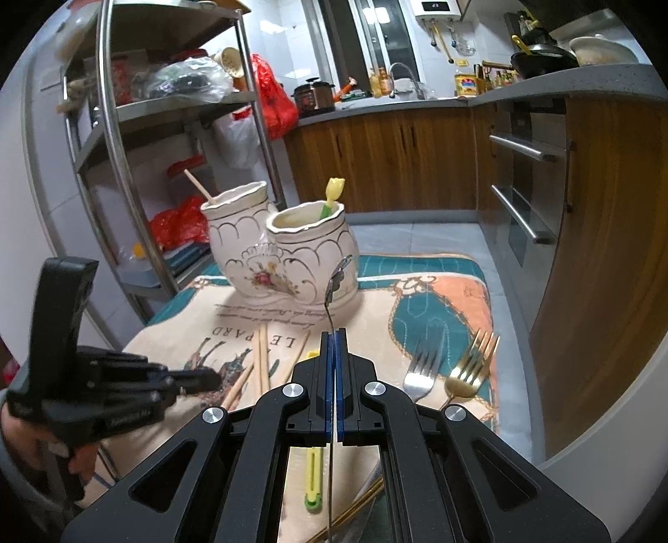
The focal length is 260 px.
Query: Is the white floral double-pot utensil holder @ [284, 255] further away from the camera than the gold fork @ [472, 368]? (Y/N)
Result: Y.
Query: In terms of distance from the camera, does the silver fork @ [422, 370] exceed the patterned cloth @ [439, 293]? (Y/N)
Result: N.
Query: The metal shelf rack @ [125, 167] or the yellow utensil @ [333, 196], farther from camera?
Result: metal shelf rack
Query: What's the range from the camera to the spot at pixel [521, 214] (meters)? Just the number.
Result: 0.648
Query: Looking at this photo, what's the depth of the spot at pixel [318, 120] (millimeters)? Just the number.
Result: 1378
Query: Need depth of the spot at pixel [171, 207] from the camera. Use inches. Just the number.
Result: 31.8
